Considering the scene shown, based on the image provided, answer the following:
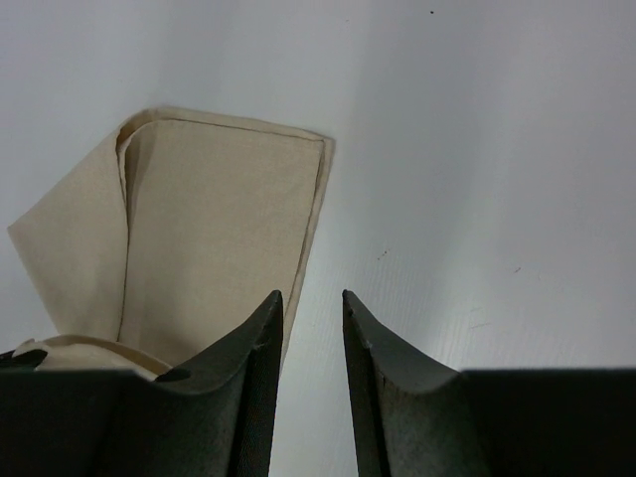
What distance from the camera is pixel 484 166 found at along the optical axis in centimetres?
30.7

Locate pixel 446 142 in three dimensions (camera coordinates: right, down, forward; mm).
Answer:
(105, -78, 313)

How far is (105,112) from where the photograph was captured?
393mm

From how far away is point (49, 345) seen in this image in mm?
335

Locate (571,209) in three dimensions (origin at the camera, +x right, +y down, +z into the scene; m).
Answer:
(0.195, -0.023, 0.294)

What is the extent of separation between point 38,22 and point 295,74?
296 millimetres

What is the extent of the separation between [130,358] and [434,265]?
29.7cm

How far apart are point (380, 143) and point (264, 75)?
12.2 cm

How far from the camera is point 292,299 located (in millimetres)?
354

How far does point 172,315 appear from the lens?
389 mm

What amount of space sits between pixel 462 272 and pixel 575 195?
10.2 centimetres

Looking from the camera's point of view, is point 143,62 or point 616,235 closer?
point 616,235

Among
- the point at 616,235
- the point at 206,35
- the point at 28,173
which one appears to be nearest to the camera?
the point at 616,235

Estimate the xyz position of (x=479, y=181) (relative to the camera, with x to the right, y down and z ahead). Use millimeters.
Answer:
(130, -46, 309)

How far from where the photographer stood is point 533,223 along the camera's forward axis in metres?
0.30

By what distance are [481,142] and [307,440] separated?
0.31 meters

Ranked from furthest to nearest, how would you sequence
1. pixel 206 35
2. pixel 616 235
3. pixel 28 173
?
pixel 28 173
pixel 206 35
pixel 616 235

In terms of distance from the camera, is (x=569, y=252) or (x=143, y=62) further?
(x=143, y=62)

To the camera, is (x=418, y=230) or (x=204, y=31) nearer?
(x=418, y=230)

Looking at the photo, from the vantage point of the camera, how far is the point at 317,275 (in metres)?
0.35

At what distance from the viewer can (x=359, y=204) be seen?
1.096ft

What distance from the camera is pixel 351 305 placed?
0.13m

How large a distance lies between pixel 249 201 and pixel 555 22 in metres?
0.28
